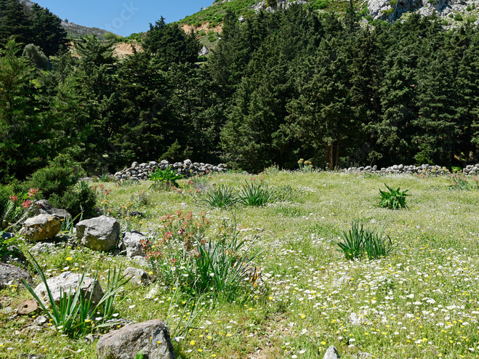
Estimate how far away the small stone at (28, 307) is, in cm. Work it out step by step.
Opposite edges: (17, 307), (38, 307)
Real size ~ 24.7 cm
Apparent size = 38 - 17 = 21 px
Focal length ~ 330 px
Distance = focal length * real size / apparent size = 330 * 24.7 / 21 = 388.1 cm
